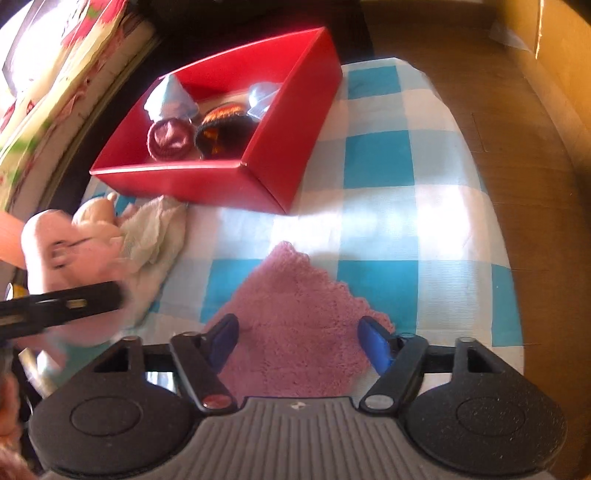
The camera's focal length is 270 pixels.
<question>What's farther from the viewpoint: point x=430, y=332 or point x=299, y=114?
A: point x=430, y=332 B: point x=299, y=114</question>
<answer>B</answer>
<question>Quick one: depth of point x=502, y=290?
A: 25.5 cm B: 14.7 cm</question>
<answer>B</answer>
<question>Camera distance of point x=349, y=77?
A: 7.5 cm B: 25.1 cm C: 13.7 cm</question>
<answer>B</answer>
<question>Could you check which is nearer to the camera, point x=164, y=225 or point x=312, y=75?
A: point x=312, y=75 B: point x=164, y=225</question>
<answer>A</answer>
<question>How far into the scene is point x=174, y=108, counting from the camera?
A: 25.3 cm B: 47.2 cm C: 13.6 cm D: 88.1 cm</question>
<answer>A</answer>
